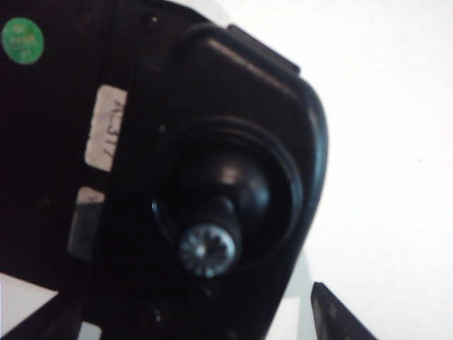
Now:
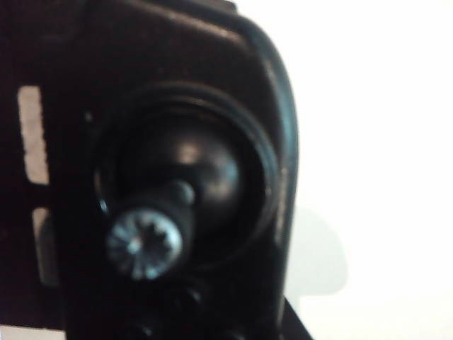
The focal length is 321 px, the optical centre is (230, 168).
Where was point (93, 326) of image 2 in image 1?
on the gripper
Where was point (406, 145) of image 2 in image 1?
out of view
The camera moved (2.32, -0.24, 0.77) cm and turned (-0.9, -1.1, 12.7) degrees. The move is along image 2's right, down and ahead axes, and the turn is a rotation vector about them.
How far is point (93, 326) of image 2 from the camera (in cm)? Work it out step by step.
Same point in image 1: it moves with the camera, so can't triangulate
Depth by eye ≈ 6.6 cm
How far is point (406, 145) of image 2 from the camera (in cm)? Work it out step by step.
Same point in image 1: out of view, so can't triangulate
Depth by eye ≈ 8.6 cm
